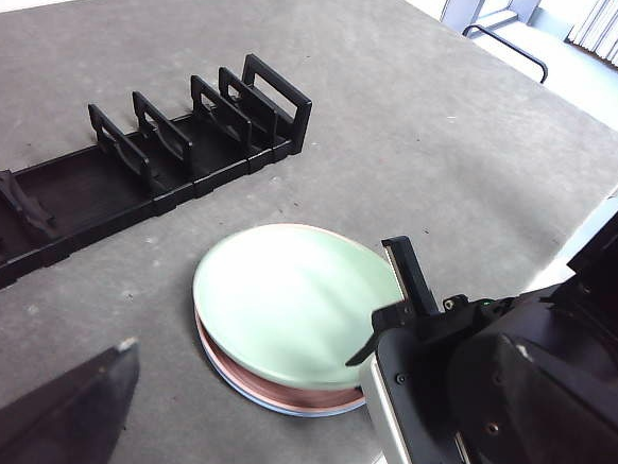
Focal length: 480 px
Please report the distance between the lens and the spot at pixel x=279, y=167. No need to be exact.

63cm

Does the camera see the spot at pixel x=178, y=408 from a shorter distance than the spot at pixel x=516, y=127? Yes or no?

yes

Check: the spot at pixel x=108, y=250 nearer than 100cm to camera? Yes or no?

yes

